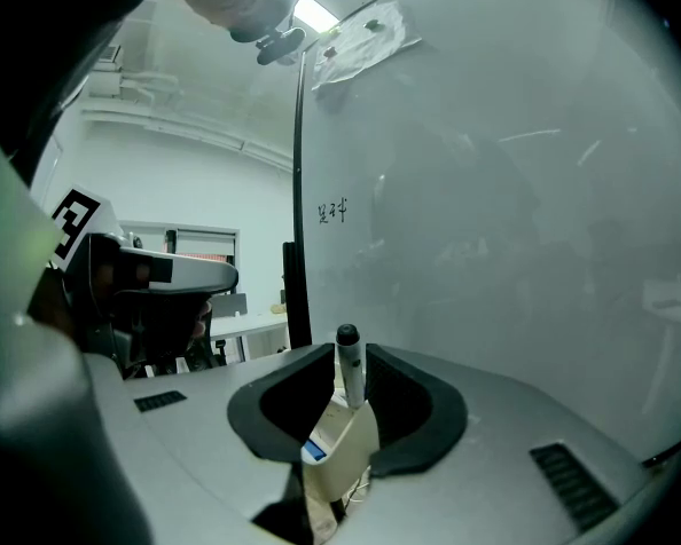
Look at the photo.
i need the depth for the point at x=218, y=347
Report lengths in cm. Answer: I'd say 123.8 centimetres.
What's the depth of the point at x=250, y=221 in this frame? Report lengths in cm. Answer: It's about 205.8 centimetres away.
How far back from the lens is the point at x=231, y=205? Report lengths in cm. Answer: 188.1 centimetres, roughly.
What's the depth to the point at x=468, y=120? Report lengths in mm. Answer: 96 millimetres.
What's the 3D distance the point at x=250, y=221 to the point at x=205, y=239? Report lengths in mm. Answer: approx 599 millimetres
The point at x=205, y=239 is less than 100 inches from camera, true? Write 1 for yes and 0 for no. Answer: 1
